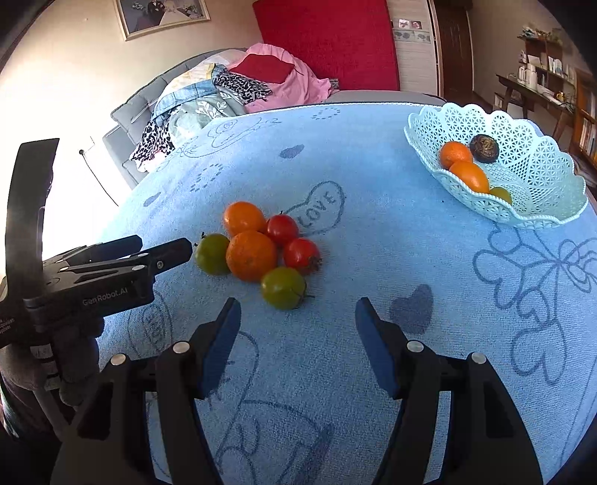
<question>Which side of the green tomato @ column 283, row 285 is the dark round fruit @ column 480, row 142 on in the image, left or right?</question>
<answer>right</answer>
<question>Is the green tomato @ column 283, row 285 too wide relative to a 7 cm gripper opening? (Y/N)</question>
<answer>N.</answer>
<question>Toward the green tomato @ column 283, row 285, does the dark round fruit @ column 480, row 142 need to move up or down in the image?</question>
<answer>down</answer>
